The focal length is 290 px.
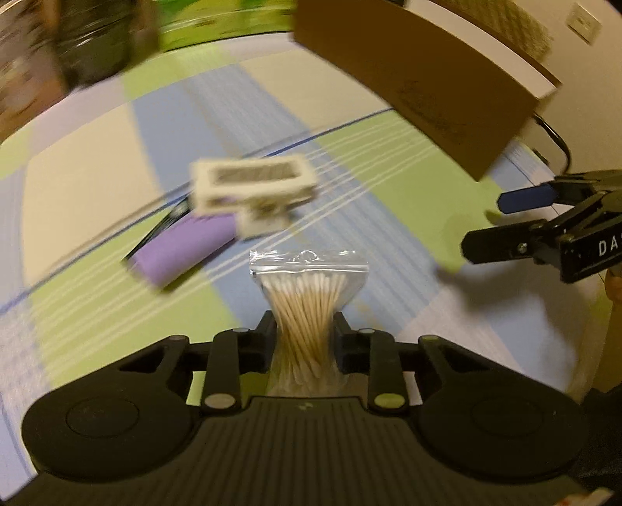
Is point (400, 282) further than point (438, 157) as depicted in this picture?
No

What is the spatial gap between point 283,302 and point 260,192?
0.07 meters

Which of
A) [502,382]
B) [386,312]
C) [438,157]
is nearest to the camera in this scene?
[502,382]

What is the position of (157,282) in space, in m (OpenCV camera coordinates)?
(-0.088, 0.020, 0.154)

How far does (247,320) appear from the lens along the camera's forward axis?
0.17 metres

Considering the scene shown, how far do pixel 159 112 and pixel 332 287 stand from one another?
0.800ft

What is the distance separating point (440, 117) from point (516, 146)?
173mm

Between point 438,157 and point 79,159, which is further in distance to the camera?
point 438,157

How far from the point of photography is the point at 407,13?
0.649ft

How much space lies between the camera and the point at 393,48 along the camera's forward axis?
0.787 ft

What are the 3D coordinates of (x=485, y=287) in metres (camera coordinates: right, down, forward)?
(0.143, 0.031, 0.199)

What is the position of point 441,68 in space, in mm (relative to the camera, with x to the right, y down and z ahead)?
(127, -170, 214)

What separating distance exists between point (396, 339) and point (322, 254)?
2.86 inches

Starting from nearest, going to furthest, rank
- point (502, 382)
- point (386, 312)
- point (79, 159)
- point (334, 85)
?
point (502, 382) < point (386, 312) < point (79, 159) < point (334, 85)

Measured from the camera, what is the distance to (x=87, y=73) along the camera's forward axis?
0.798 feet

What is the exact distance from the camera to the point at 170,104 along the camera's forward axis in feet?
0.82

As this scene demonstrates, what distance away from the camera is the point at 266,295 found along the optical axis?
0.16 m

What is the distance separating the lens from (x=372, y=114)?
0.28 metres

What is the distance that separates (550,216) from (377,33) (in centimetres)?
29.0

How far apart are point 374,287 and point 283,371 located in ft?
0.28

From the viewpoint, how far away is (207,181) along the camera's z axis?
0.17 meters

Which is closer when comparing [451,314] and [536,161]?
[451,314]

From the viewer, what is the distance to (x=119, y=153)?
8.38 inches
